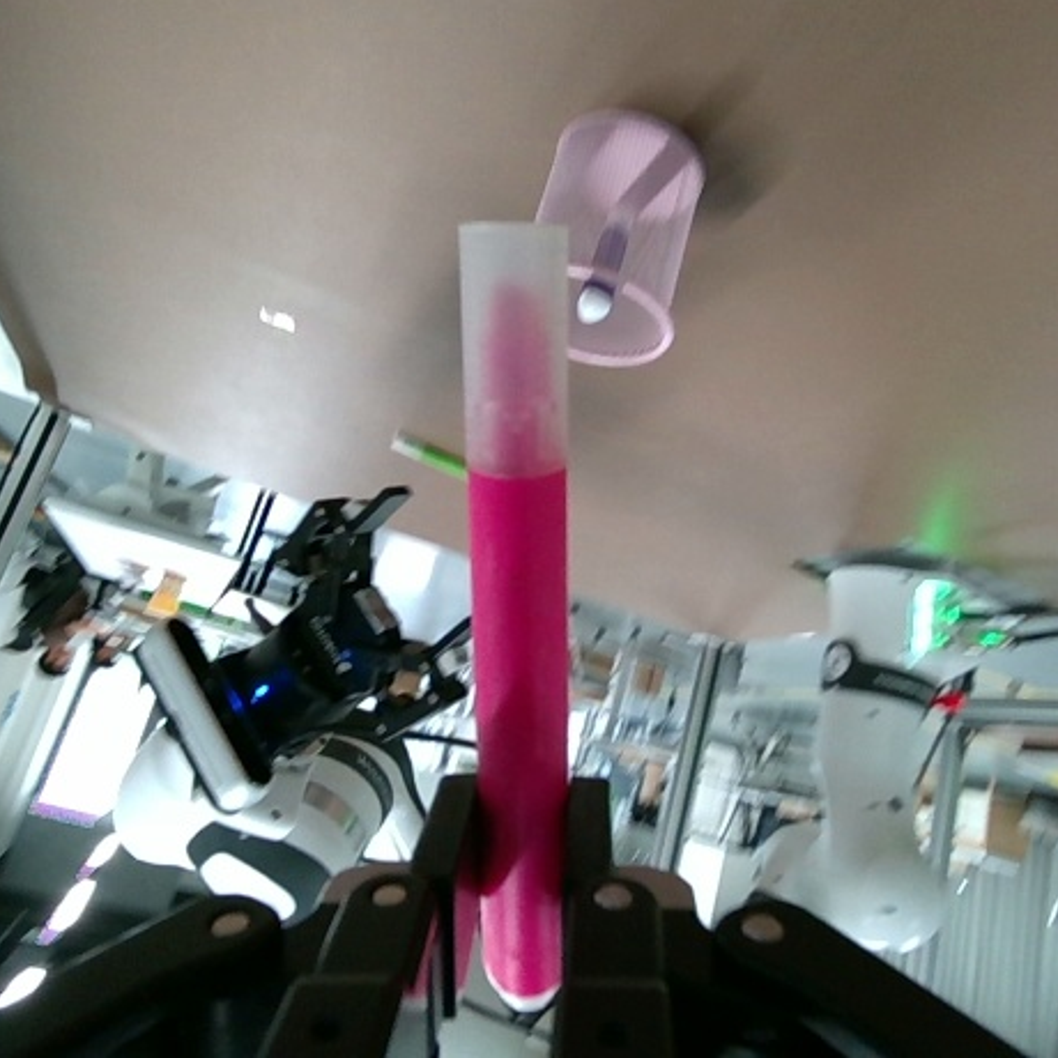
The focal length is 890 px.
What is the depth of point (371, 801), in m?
0.57
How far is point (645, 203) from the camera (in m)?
0.43
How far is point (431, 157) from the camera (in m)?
0.51
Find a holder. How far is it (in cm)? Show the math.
Position in the image: (622, 235)
Edges: (586, 364), (638, 111)
Apparent size = sqrt((638 - 586)^2 + (364 - 111)^2) = 258 px
True size ≈ 13.1 cm
Depth = focal length * true size / apparent size = 890 * 13.1 / 258 = 45.2 cm
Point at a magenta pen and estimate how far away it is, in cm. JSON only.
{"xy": [518, 645], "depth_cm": 12.9}
